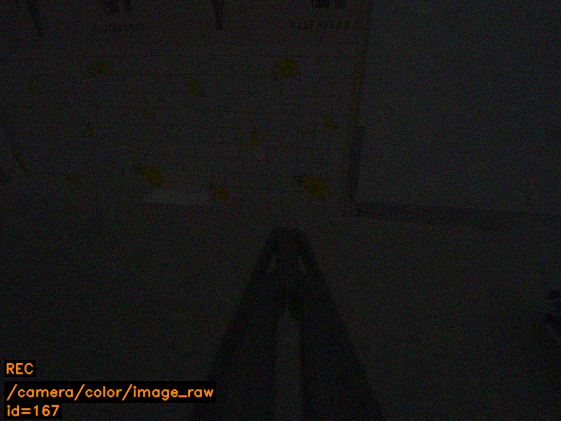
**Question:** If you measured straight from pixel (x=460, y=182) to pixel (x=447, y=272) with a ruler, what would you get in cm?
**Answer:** 84.4 cm.

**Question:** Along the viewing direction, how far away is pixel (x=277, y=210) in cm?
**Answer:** 100.1 cm.

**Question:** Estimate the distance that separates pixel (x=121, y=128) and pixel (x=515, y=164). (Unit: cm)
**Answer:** 134.1 cm.

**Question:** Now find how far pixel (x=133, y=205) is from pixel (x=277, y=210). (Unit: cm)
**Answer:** 56.7 cm.

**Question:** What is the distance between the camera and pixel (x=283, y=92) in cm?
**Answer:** 82.9 cm.

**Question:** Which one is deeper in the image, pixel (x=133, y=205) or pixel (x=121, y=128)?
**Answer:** Pixel (x=121, y=128).

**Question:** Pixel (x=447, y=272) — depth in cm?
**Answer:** 33.4 cm.

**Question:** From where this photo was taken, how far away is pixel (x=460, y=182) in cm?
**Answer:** 102.9 cm.

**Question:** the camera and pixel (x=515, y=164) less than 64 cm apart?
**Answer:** No.

